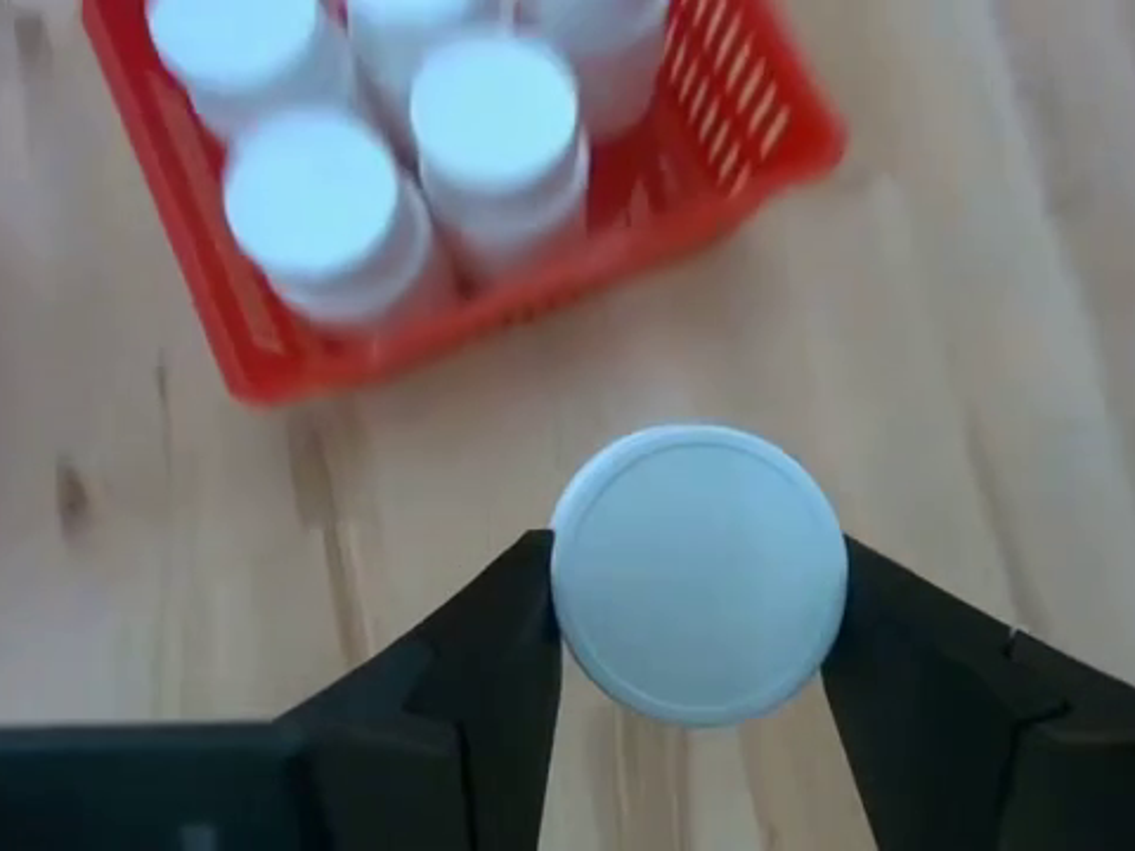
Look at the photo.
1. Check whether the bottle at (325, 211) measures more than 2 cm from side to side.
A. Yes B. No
A
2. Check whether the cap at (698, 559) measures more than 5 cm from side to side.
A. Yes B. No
B
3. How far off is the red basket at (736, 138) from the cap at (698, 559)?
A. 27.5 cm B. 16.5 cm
B
